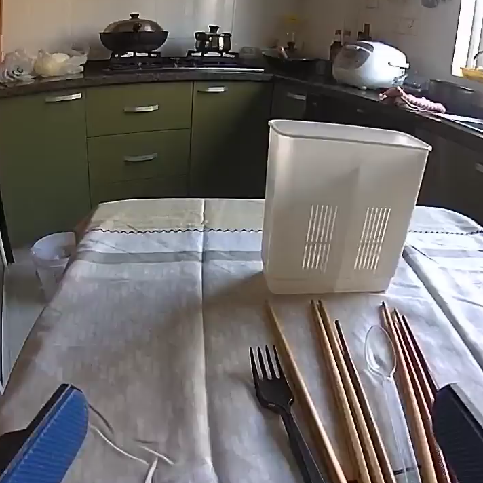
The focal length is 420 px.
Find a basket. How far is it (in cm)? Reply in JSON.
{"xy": [342, 188], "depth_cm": 35.0}
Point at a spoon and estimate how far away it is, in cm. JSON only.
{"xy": [380, 357], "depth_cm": 33.9}
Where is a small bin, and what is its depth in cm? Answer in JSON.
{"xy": [52, 253], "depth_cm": 151.7}
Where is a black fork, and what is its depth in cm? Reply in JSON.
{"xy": [271, 387], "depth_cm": 29.7}
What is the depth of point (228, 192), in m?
2.045
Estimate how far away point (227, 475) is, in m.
0.233
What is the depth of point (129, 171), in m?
1.742
